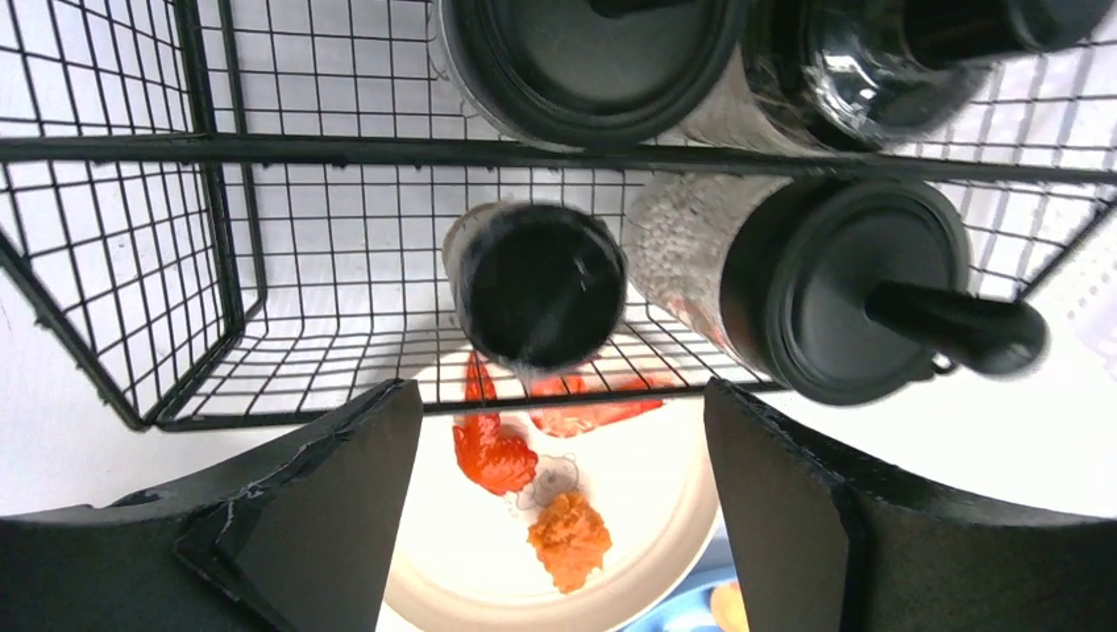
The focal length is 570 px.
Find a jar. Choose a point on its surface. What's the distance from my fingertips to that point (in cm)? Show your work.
Where the fingertips would meet: at (560, 394), depth ≈ 14.9 cm
Jar: at (808, 269), depth ≈ 14.0 cm
Ahead = object depth − fingertip depth = 14.0 − 14.9 = -0.9 cm
Right of the fingertips ≈ 6.1 cm
Down from the fingertips ≈ -3.2 cm
Total distance = √(ahead² + right² + down²) = √((-0.9)² + 6.1² + (-3.2)²) = 6.9 cm
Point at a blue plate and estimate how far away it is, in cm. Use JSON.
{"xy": [692, 591], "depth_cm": 35.1}
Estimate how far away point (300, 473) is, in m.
0.09
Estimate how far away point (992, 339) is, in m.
0.11
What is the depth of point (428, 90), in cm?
23.7
